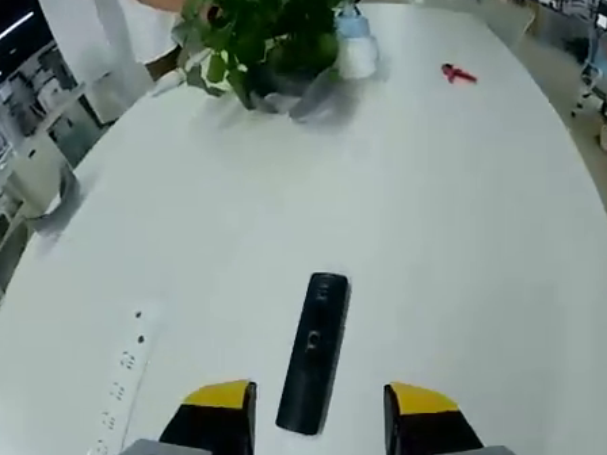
distance point [117, 142] to the remote at [315, 351]: 71 centimeters.
distance to point [152, 199] minus distance to the remote at [315, 351]: 19 centimeters.
depth reading for point [117, 146]: 59 centimeters.
point [99, 348] camera depth: 28 centimeters.
nearer item, point [117, 142] vs point [224, 76]: Point [224, 76].
point [506, 374] distance to camera: 19 centimeters.
lens-to-point [313, 92] distance: 40 centimeters.
point [313, 92] → point [152, 199] length: 31 centimeters.
